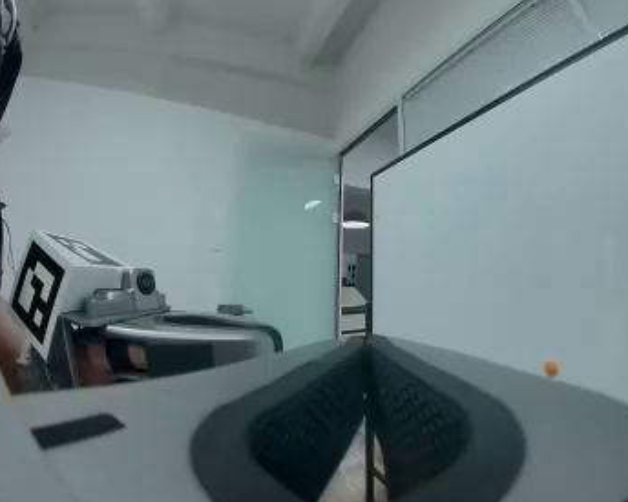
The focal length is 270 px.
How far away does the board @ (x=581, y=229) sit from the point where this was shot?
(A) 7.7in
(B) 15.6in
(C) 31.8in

(B)

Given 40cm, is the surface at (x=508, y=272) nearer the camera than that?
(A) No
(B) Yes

(A)

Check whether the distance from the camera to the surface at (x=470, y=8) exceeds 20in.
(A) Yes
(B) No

(A)

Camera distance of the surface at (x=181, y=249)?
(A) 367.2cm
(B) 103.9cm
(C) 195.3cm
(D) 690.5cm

(C)

